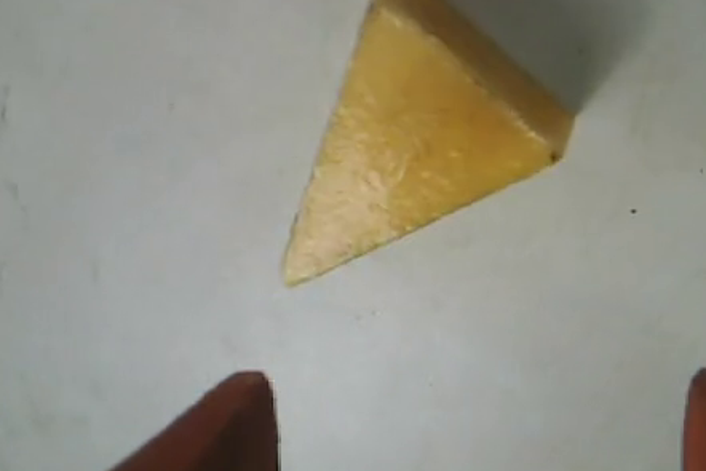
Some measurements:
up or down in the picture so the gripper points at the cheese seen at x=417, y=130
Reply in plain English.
Move the hand up.
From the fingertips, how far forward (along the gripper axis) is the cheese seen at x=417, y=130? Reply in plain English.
0.053 m forward.
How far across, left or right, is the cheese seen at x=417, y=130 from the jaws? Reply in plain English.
Best guess: 0.012 m to the left.
